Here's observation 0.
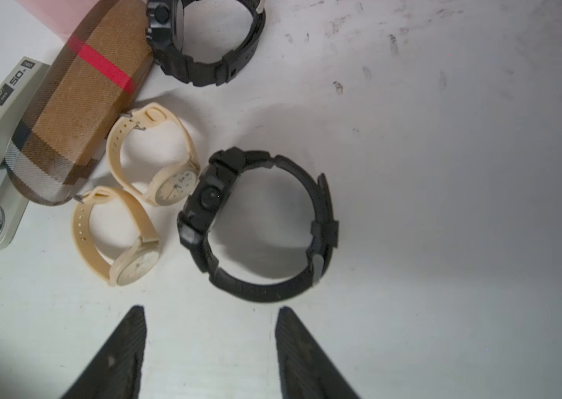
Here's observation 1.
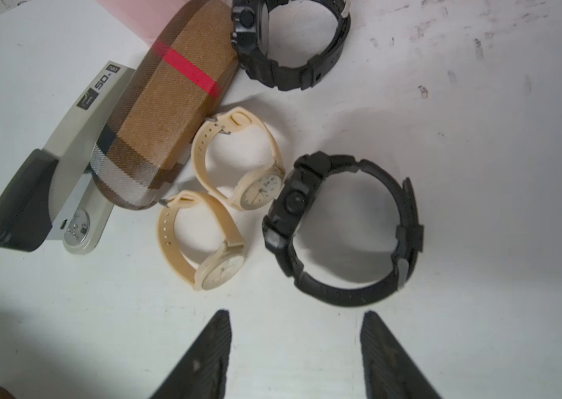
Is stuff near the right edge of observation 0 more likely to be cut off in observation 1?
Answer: Yes
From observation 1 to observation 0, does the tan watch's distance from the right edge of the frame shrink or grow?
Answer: Grow
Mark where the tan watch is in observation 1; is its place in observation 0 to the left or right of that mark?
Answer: Left
